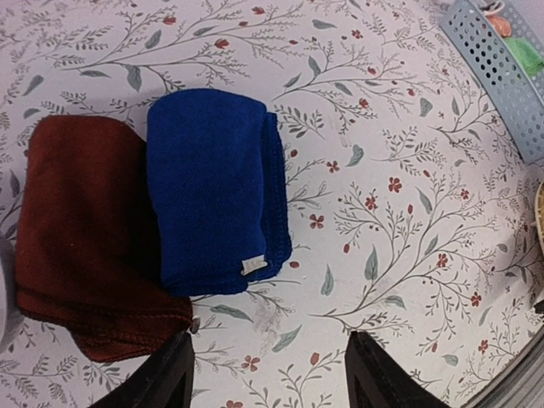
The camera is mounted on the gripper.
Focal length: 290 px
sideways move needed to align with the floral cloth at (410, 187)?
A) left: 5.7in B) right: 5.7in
B

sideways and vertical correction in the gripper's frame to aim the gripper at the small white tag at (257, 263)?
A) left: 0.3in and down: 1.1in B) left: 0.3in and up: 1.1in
A

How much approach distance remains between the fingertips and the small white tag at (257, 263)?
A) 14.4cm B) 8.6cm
B

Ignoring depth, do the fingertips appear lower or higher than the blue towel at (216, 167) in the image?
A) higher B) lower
B

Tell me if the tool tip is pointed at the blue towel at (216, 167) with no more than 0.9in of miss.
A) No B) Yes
A

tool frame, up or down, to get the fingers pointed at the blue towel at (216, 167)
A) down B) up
B

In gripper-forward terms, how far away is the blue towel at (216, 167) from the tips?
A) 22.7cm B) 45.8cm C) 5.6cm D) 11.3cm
D

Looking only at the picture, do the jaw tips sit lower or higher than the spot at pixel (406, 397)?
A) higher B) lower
A

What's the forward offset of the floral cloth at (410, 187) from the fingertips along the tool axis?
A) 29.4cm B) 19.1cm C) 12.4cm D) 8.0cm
B

